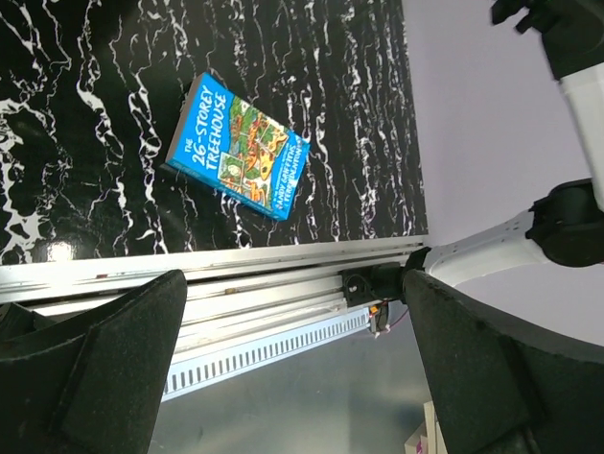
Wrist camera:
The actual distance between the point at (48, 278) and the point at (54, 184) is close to 3.7 inches.
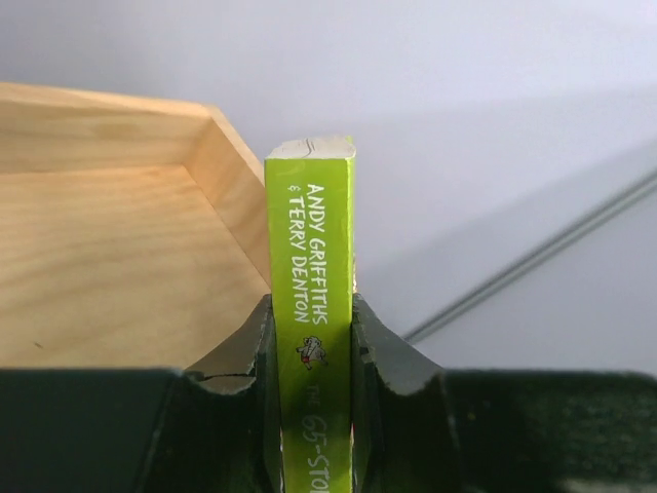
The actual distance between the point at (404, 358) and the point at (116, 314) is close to 7.2 inches.
